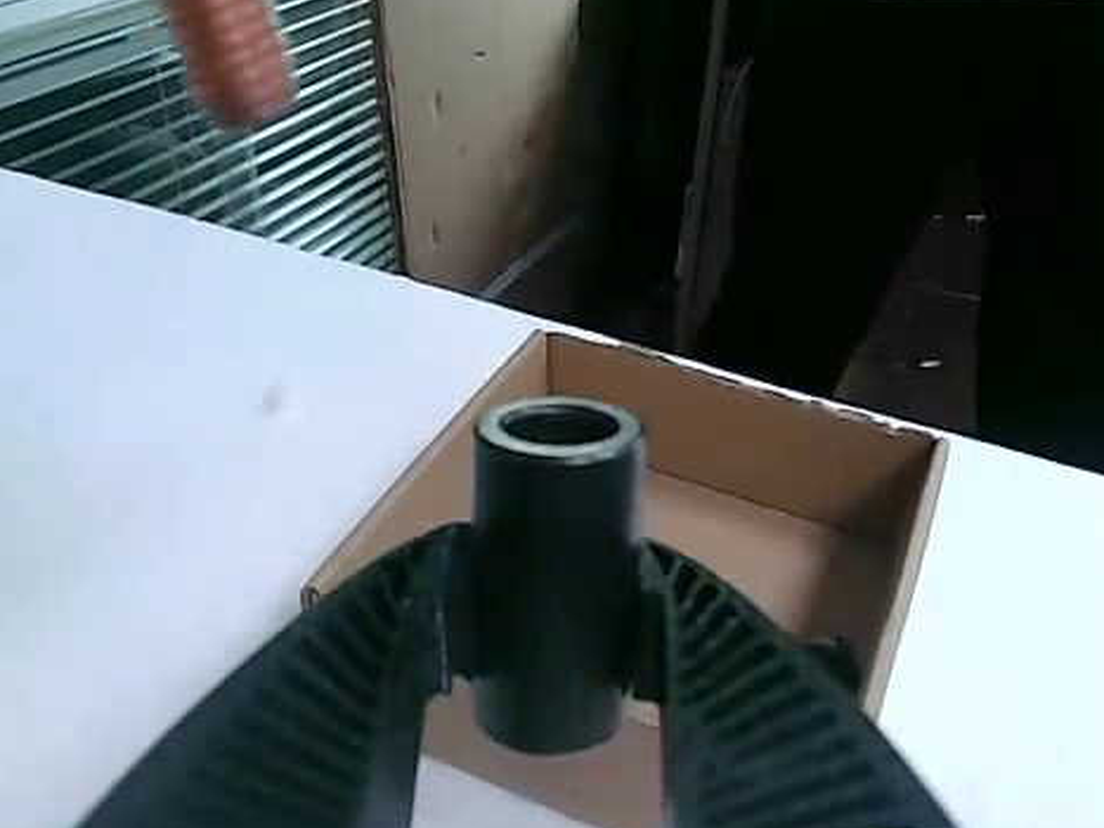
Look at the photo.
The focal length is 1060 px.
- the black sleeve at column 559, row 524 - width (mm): 21
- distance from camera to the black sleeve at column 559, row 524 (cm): 12.9
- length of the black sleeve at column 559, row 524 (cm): 4.8
